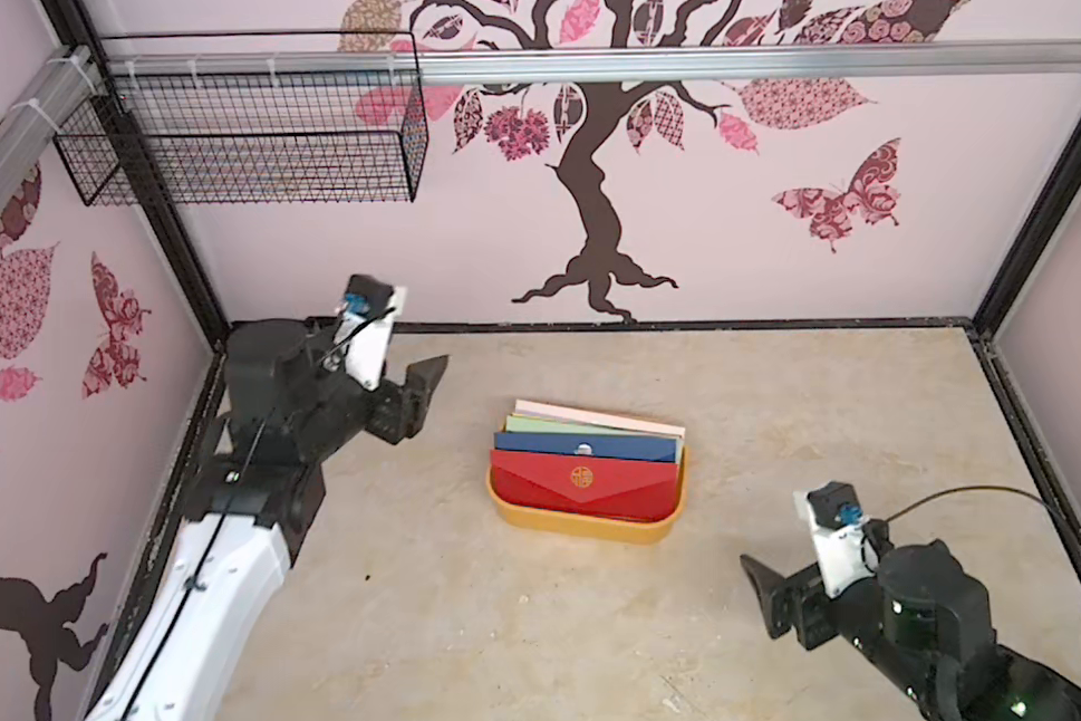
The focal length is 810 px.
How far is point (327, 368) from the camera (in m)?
0.713
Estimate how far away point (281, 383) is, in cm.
58.3
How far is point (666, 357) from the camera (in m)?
1.205
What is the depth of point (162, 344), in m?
1.124
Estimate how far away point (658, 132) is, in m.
1.052
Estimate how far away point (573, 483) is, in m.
0.944
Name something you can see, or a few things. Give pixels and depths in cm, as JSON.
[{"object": "pink envelope", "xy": [561, 414], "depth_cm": 104.8}, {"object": "navy blue envelope", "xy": [623, 448], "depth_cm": 98.5}, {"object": "red envelope", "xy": [562, 483], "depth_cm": 94.8}, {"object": "mint green envelope", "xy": [517, 423], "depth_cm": 102.6}, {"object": "yellow plastic storage box", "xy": [530, 516], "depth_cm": 95.9}, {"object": "black wire basket", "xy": [122, 145], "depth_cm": 101.0}]
